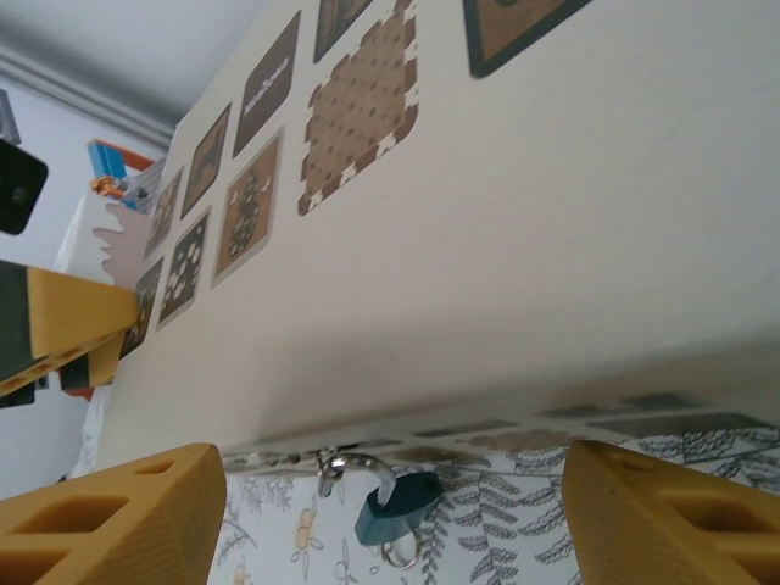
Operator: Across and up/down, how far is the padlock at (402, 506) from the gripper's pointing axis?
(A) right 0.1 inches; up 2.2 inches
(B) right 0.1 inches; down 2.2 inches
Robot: B
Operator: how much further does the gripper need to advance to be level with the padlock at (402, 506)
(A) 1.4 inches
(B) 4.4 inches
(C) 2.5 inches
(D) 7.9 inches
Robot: A
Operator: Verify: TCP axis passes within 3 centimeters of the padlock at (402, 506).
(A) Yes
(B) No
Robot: B
